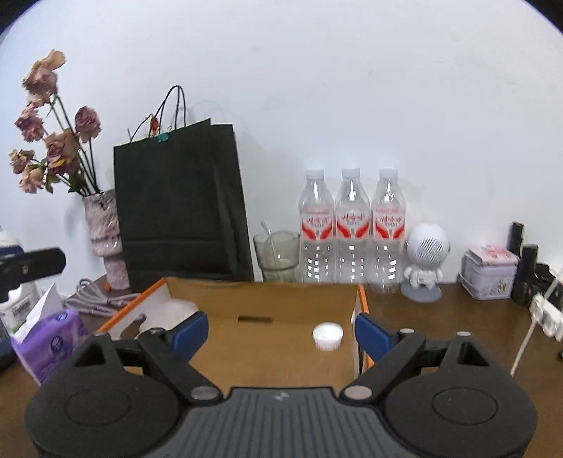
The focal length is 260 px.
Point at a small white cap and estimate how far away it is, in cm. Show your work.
Location: (328, 336)
Edge pixels: (311, 336), (343, 336)
Apparent size = 343 - 311 = 32 px
True size ≈ 4.2 cm
Depth = focal length · true size / apparent size = 260 · 4.2 / 32 = 34.1 cm
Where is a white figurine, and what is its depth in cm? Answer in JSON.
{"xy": [424, 264], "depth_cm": 41.1}
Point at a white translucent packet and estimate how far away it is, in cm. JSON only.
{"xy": [176, 312], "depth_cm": 37.9}
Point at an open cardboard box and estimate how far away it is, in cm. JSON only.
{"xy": [267, 299], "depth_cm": 39.1}
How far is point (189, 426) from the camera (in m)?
0.043
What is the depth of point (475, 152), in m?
0.369
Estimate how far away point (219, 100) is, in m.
0.449
